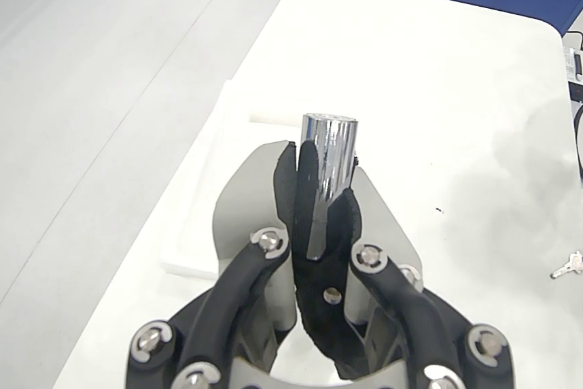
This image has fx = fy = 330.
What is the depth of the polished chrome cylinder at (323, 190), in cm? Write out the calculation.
Actual size ≈ 5.1 cm
Endpoints: (318, 257), (330, 114)
Apparent size = √((330 − 318)² + (257 − 114)²) = 144 px
Distance from the camera = focal length × actual size ÷ apparent size = 330 × 5.1 ÷ 144 = 11.7 cm
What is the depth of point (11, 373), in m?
0.863
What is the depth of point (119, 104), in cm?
134.5
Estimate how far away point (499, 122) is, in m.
0.548
